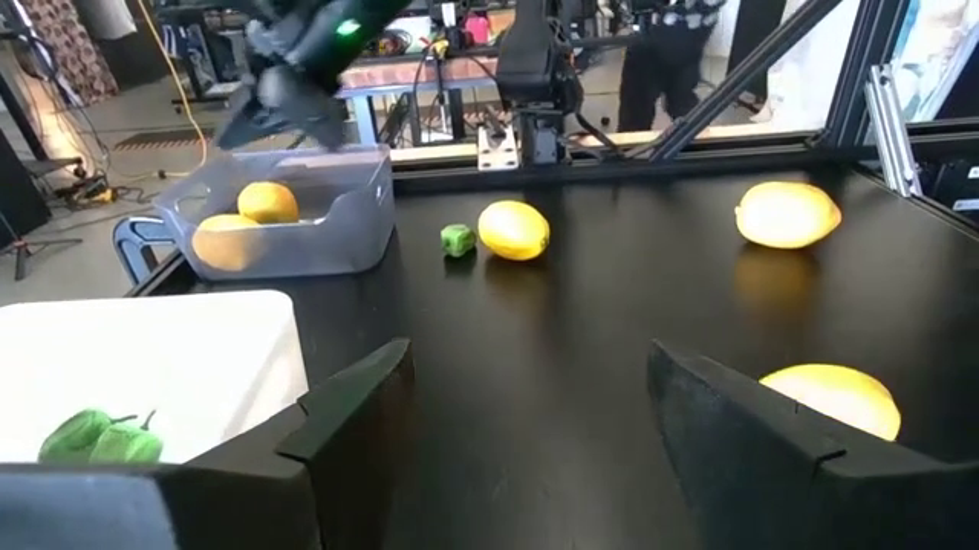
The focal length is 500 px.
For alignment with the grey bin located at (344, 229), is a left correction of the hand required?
yes
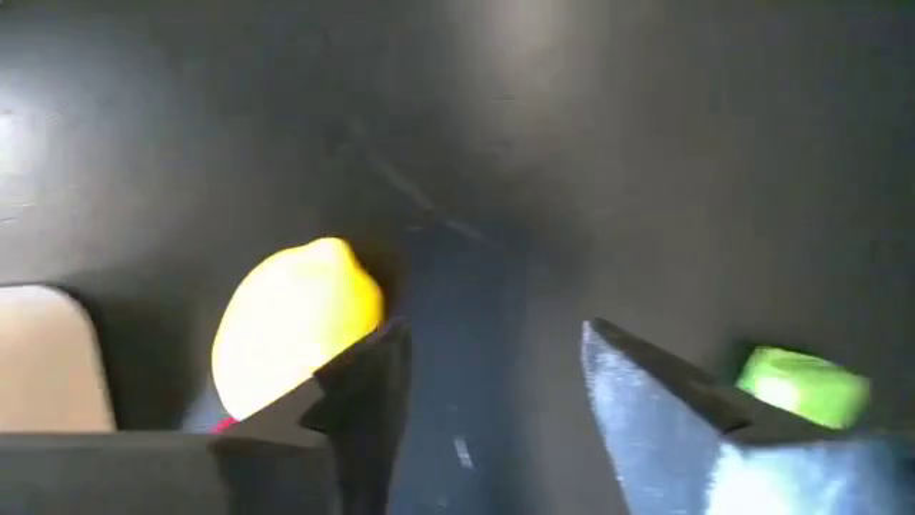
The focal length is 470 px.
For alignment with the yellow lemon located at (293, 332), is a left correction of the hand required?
yes
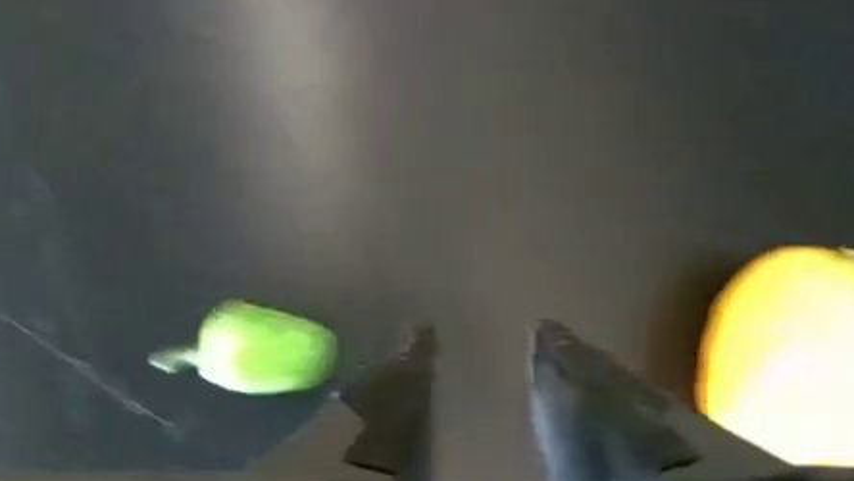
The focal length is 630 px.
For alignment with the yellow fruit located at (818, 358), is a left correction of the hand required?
no
